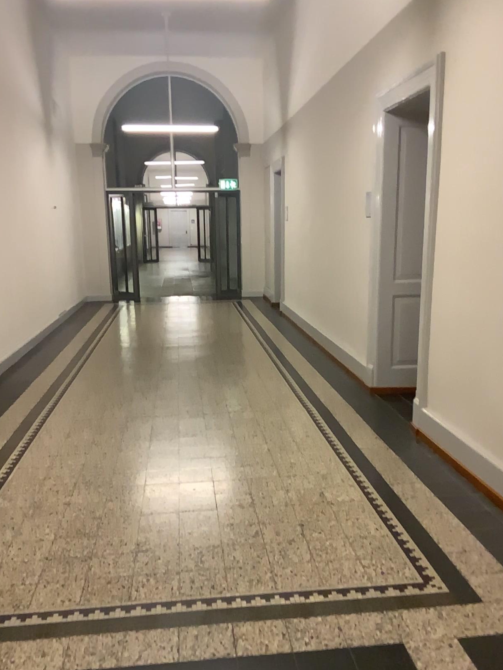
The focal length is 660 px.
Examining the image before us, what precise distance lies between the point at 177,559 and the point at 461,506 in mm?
1499

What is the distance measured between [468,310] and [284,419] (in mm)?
1660

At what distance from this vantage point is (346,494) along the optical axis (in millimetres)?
3620

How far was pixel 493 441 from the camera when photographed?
11.8 feet

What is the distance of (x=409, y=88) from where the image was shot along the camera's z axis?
488 cm

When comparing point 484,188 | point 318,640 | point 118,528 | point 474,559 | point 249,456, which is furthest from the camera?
point 249,456

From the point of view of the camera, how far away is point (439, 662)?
2.23m

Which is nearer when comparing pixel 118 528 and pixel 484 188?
pixel 118 528

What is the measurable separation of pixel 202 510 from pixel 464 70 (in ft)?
9.54

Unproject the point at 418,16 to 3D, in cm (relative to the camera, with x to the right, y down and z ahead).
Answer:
(116, -221, 465)

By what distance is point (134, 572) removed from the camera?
284cm

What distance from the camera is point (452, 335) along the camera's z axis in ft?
13.6

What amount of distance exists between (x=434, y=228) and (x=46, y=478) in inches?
115

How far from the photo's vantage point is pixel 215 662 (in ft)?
7.40

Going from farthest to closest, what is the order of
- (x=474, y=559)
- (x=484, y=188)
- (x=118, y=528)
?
(x=484, y=188), (x=118, y=528), (x=474, y=559)

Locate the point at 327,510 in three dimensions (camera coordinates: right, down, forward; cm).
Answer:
(40, 91, 344)

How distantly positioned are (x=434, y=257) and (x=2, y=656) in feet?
11.1

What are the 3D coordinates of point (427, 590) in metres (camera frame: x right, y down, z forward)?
(0.72, 1.04, 2.67)

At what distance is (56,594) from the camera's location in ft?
8.79

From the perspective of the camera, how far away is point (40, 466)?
4.08 m

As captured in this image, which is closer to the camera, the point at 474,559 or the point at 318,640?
the point at 318,640

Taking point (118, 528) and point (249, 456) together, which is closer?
point (118, 528)

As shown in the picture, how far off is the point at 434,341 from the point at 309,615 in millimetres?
2395
